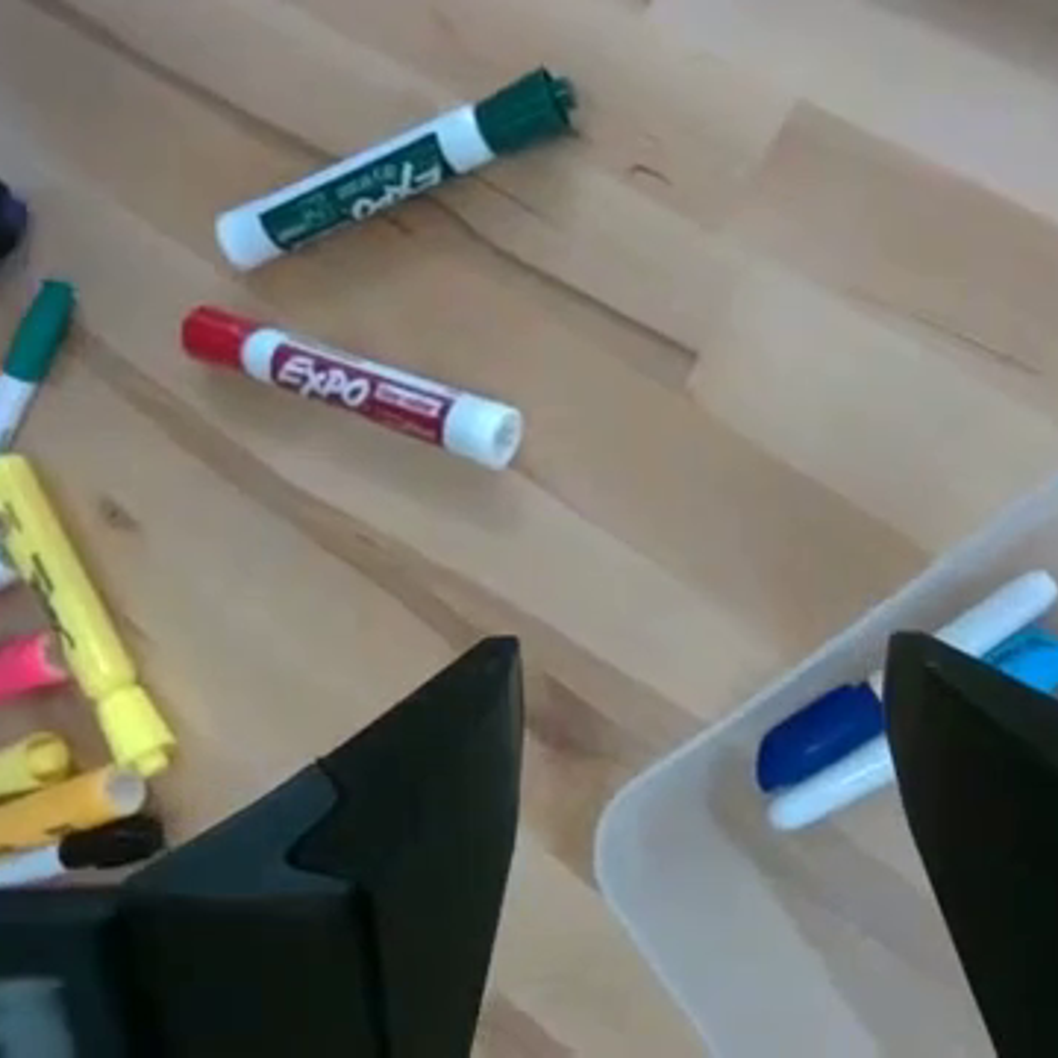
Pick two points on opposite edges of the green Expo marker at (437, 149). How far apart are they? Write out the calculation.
Actual span: about 11.9 cm
Endpoints: (222, 244), (570, 92)
Span in the image = sqrt((570 - 222)^2 + (244 - 92)^2) = 380 px
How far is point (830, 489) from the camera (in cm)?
25.6
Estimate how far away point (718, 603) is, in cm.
26.4
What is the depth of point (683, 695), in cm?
26.6
